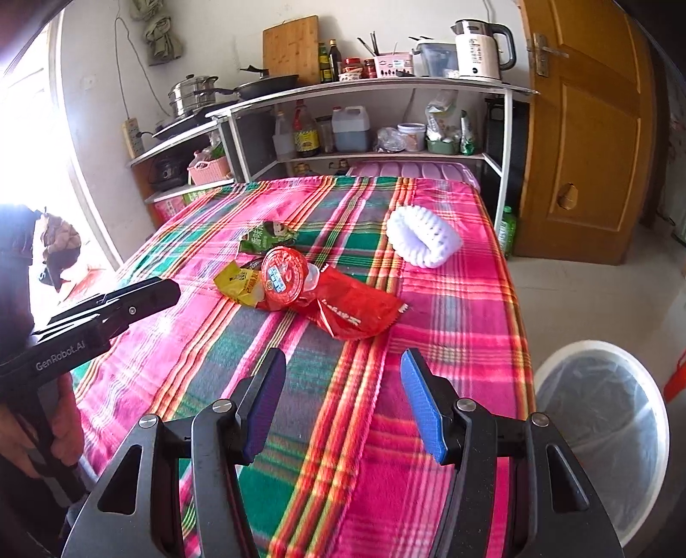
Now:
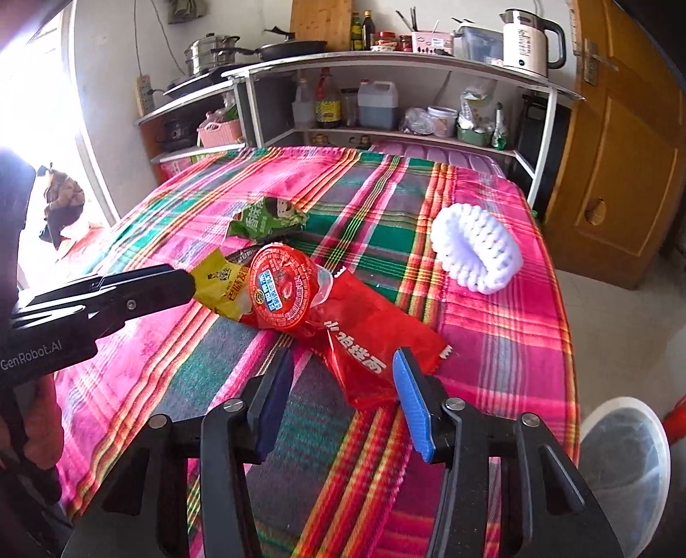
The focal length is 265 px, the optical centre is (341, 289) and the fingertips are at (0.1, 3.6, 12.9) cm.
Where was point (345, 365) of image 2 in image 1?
[330, 317]
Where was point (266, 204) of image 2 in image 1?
[266, 227]
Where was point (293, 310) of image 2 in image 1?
[293, 288]
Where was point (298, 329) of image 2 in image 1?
[297, 303]
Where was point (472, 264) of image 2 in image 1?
[419, 248]
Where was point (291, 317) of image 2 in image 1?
[292, 294]
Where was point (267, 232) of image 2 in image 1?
[268, 247]
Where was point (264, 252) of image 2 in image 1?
[270, 254]
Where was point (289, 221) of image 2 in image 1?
[284, 237]
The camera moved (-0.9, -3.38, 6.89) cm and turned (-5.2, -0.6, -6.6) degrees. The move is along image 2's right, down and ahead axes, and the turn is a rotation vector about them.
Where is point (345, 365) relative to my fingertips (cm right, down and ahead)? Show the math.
In image 1: (330, 317)
Lens distortion: small
With the camera's turn undone = (330, 317) rotated by (5.2, 0.6, 6.6) degrees = (331, 292)
Disparity in y = 292 - 365 = -73 px
Pixels from centre = 292 - 289 = 3 px
Depth = (focal length × move down - pixels from centre × move ahead) / disparity = (265 × (-3.38) - 3 × 6.89) / (-73) = (-895.7 - 20.67) / (-73) = -916.37 / (-73) = 12.6 cm
Right of the camera ≈ 0.2 cm
Down from the camera ≈ 3.8 cm
From the fingertips = (right, down, depth) - fingertips = (0.2, 3.8, 12.6) - (0.1, 3.6, 12.9) = (0.1, 0.2, -0.3) cm
Would closing now pinch that exact spot? yes
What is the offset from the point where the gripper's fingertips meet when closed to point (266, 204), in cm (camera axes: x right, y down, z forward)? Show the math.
In image 1: (266, 227)
Lens distortion: small
With the camera's turn undone = (266, 227) rotated by (5.2, 0.6, 6.6) degrees = (276, 193)
Disparity in y = 193 - 204 = -11 px
Pixels from centre = 193 - 289 = -96 px
Depth = (focal length × move down - pixels from centre × move ahead) / disparity = (265 × (-3.38) - (-96) × 6.89) / (-11) = (-895.7 - (-661.44)) / (-11) = -234.26 / (-11) = 21.3 cm
Right of the camera ≈ -6.4 cm
Down from the camera ≈ -7.2 cm
From the fingertips = (right, down, depth) - fingertips = (-6.4, -7.2, 21.3) - (0.1, 3.6, 12.9) = (-6.5, -10.8, 8.4) cm
Would closing now pinch that exact spot? no
